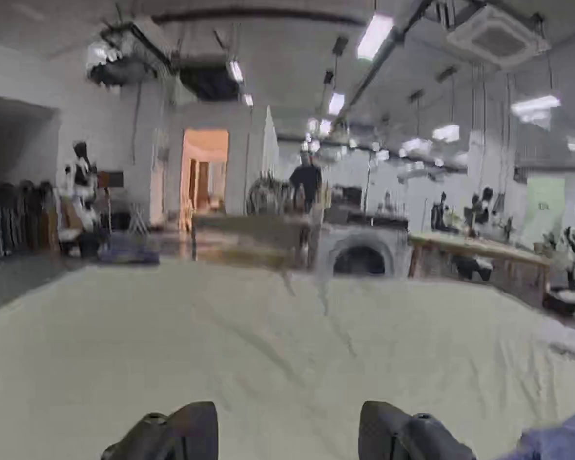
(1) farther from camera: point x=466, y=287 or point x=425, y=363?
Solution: point x=466, y=287
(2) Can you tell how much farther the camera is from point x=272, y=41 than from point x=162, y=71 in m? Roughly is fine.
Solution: approximately 1.3 m
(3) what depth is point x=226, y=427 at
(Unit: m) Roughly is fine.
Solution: approximately 0.3 m
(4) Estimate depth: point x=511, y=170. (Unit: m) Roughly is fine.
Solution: approximately 5.6 m
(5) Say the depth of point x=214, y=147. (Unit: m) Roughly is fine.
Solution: approximately 6.5 m
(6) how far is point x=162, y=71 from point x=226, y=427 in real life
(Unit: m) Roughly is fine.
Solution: approximately 7.1 m
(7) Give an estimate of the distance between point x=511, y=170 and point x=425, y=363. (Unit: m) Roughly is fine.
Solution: approximately 7.7 m
